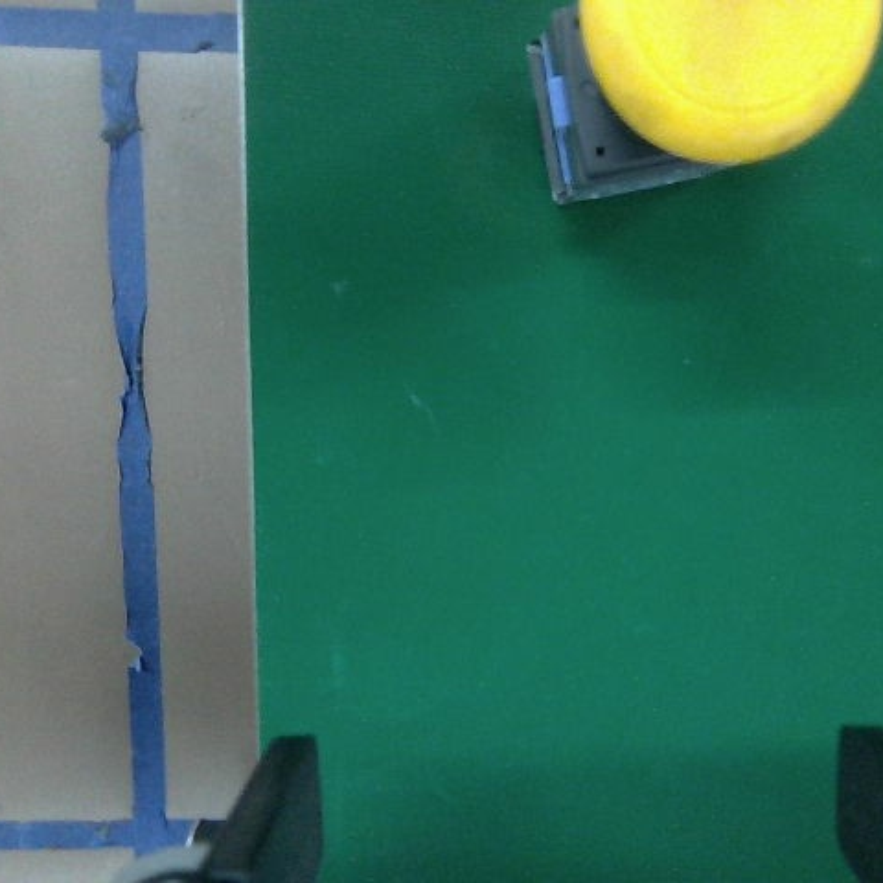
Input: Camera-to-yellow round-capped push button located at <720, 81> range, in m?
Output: 0.114 m
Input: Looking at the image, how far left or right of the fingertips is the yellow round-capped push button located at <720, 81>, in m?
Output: 0.016 m to the right
